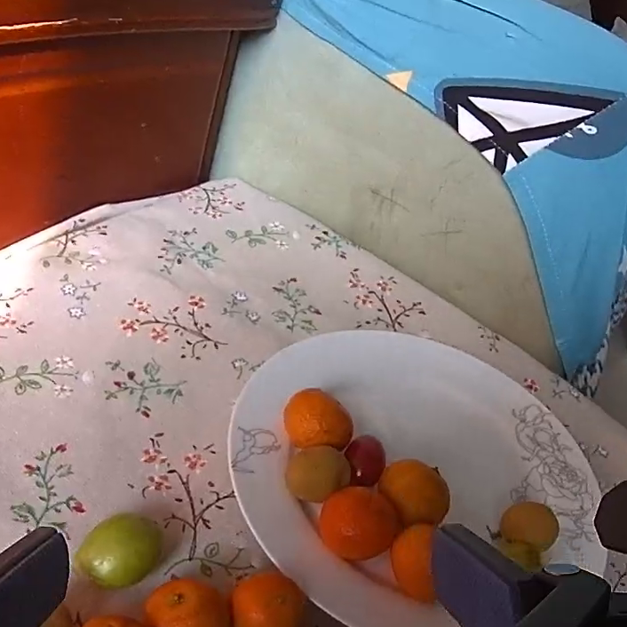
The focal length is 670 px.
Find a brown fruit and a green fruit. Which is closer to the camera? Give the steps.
Brown fruit: at (317, 473), depth ≈ 28.4 cm
Green fruit: at (119, 549), depth ≈ 24.0 cm
Depths: 24.0 < 28.4
Answer: green fruit
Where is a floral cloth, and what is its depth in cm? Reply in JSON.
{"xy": [65, 381], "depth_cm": 32.6}
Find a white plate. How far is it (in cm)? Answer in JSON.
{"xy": [435, 405], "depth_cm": 36.4}
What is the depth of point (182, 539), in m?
0.274
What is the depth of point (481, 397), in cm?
37.1
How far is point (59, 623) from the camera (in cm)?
20.8
